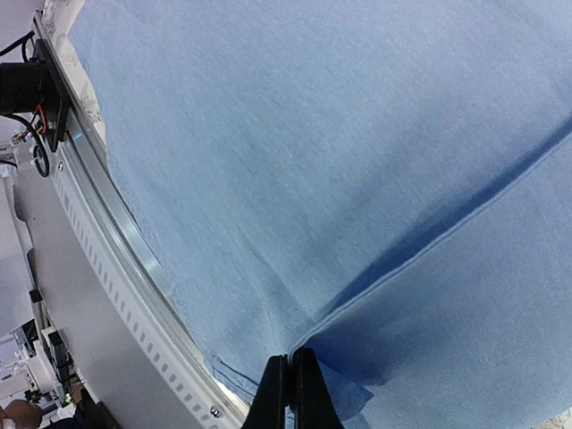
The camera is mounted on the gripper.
Operator: The spot at pixel (482, 141) to the metal rail at (126, 251), how far?
Robot: 227mm.
Operator: The spot at pixel (467, 136) to the spot at pixel (416, 325), how far?
Robot: 67mm.
Operator: The spot at pixel (143, 266) to the spot at pixel (325, 182), how far?
Robot: 153mm.
Operator: The spot at pixel (513, 40) to the spot at pixel (484, 161), how far?
Robot: 41mm.
Operator: which is nearer, the metal rail at (126, 251) or the spot at pixel (482, 141)
Robot: The spot at pixel (482, 141).
Operator: I'd like the distance from the camera to the spot at pixel (416, 325).
Robot: 97mm.
Operator: Who's closer to the camera, the spot at pixel (143, 266) or the spot at pixel (513, 40)?
Robot: The spot at pixel (513, 40).
